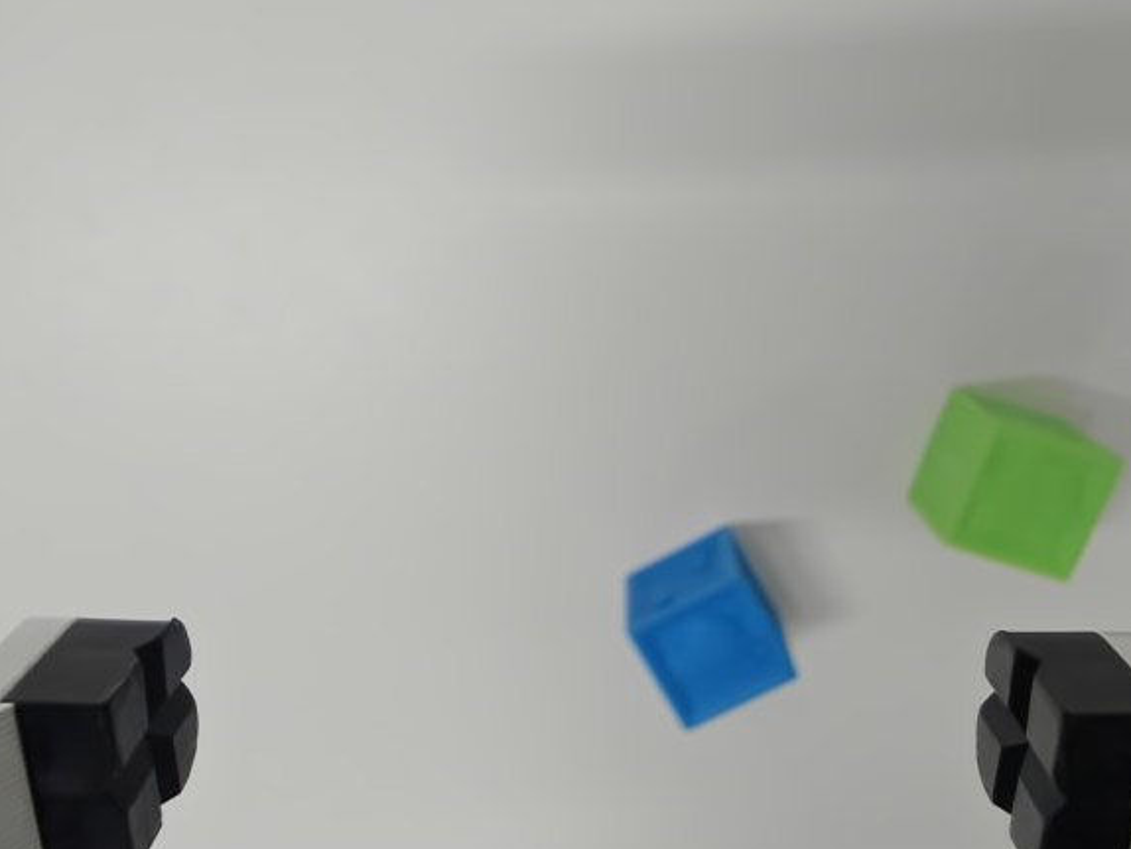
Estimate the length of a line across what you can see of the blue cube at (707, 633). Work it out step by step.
Physical size ≈ 7.1 cm
Opposite edges: (669, 556), (742, 702)
Size in pixels = √((742 - 669)² + (702 - 556)²) = 163 px
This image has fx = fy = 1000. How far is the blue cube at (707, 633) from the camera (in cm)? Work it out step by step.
Depth = focal length · physical size / size in pixels = 1000 · 7.1 / 163 = 43.6 cm
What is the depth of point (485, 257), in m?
0.432
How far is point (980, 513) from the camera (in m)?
0.401
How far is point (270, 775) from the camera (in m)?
0.494
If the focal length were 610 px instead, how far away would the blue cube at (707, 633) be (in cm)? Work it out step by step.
Depth = focal length · physical size / size in pixels = 610 · 7.1 / 163 = 26.6 cm
